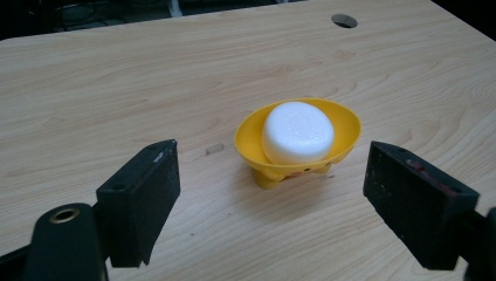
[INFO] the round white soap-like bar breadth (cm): 6
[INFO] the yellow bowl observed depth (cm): 22
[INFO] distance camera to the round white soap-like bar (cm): 23
